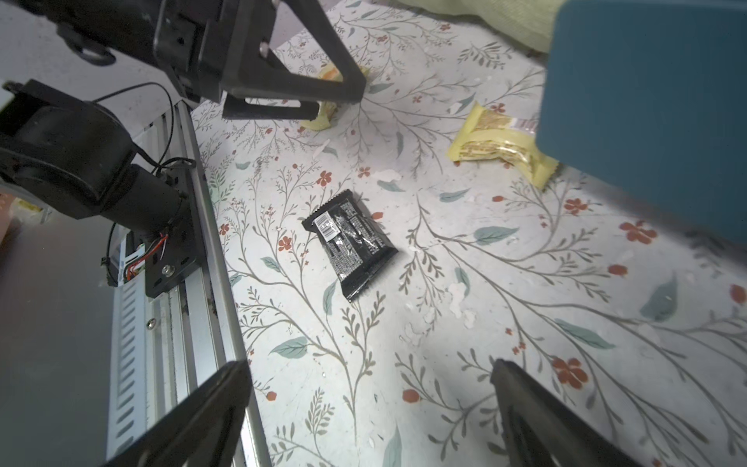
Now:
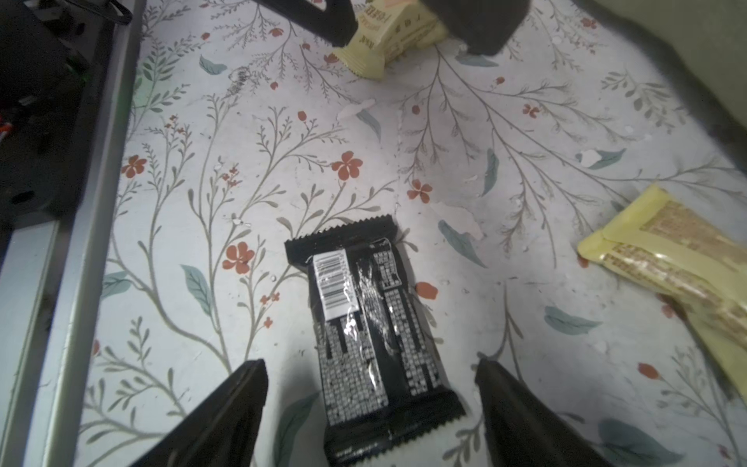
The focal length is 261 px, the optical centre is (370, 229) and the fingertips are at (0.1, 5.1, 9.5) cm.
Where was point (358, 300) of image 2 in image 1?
[338, 227]
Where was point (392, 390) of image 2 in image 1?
[363, 256]
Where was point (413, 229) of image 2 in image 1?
[364, 191]
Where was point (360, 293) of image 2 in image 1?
[338, 224]
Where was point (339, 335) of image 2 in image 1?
[334, 245]
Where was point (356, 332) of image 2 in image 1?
[341, 241]
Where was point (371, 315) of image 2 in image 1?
[346, 231]
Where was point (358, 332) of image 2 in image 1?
[342, 240]
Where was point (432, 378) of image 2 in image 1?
[380, 244]
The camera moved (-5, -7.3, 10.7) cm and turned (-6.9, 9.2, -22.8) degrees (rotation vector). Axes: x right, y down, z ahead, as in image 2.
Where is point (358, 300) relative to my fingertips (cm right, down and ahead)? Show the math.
In image 1: (338, 227)
Lens distortion: small
Without the rotation = (338, 227) rotated by (6.9, -9.2, 22.8) degrees = (305, 174)
Parallax in y = 174 - 300 = -126 px
Pixels from centre = 174 - 229 = -55 px
Depth = (focal length * move down - pixels from centre * move ahead) / parallax = (261 * (-7.3) - (-55) * 10.7) / (-126) = (-1905.3 - (-588.5)) / (-126) = -1316.8 / (-126) = 10.5 cm
Right of the camera: about -0.5 cm
Down from the camera: about 2.7 cm
From the fingertips = (right, down, depth) - fingertips = (-0.5, 2.7, 10.5) - (0.1, 5.1, 9.5) = (-0.6, -2.4, 1.0) cm
Would the fingertips close on that exact spot? no
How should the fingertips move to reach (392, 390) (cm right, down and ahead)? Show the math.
In image 1: (363, 256)
Lens distortion: small
Without the rotation = (363, 256) rotated by (6.9, -9.2, 22.8) degrees = (318, 212)
Parallax in y = 212 - 390 = -178 px
Pixels from centre = 212 - 229 = -17 px
Depth = (focal length * move down - pixels from centre * move ahead) / parallax = (261 * (-7.3) - (-17) * 10.7) / (-178) = (-1905.3 - (-181.9)) / (-178) = -1723.4 / (-178) = 9.7 cm
Right of the camera: about 0.8 cm
Down from the camera: about 5.6 cm
From the fingertips = (right, down, depth) - fingertips = (0.8, 5.6, 9.7) - (0.1, 5.1, 9.5) = (0.7, 0.5, 0.2) cm
Would the fingertips close on that exact spot? yes
